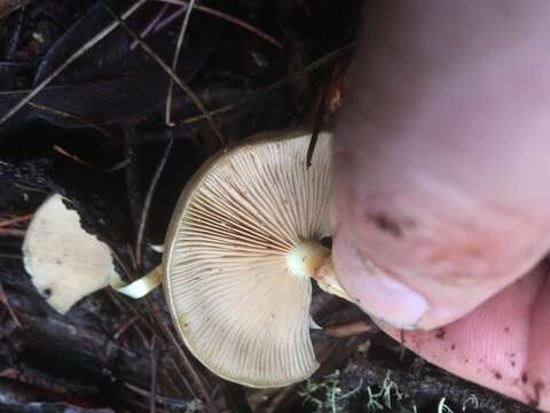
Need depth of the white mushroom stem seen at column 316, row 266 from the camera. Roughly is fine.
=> 12 cm
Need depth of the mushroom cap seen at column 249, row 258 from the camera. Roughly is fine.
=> 13 cm
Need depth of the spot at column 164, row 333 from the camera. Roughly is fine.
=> 14 cm
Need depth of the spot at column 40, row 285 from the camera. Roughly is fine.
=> 14 cm
